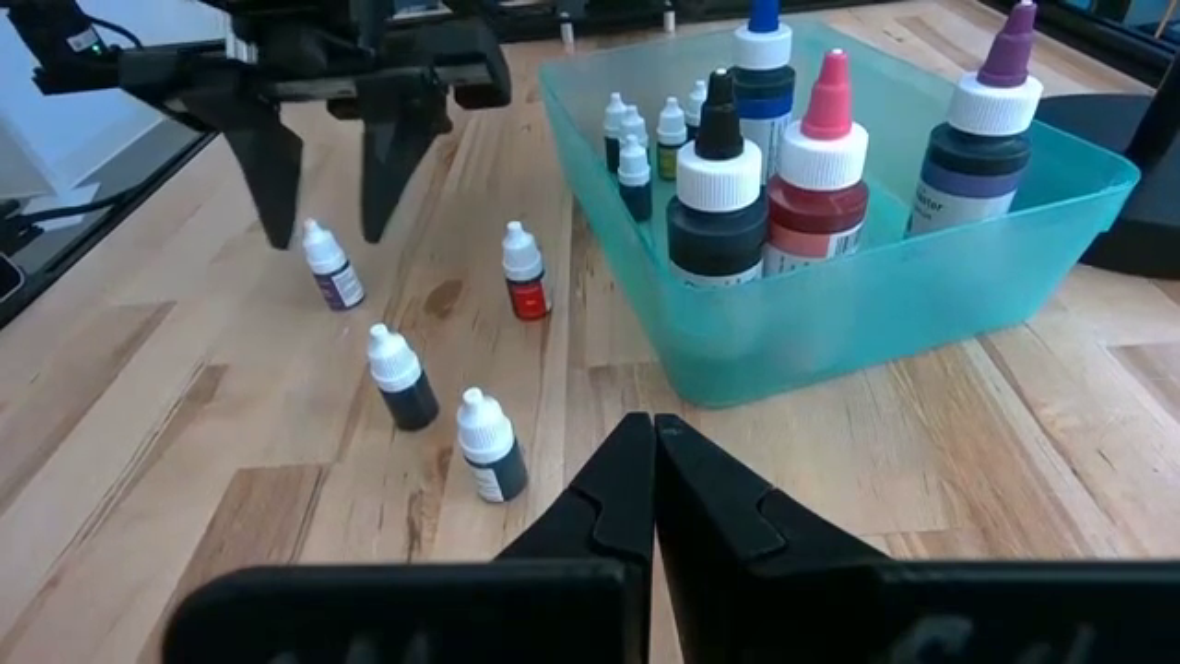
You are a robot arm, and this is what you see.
Q: In the wrist camera image, does the teal bin near (760, 338) need to be moved right or left to be at the white cap near (485, 425)?
A: left
Q: Is the white cap near (485, 425) too wide for a 2 inches grip? (yes/no)
A: No.
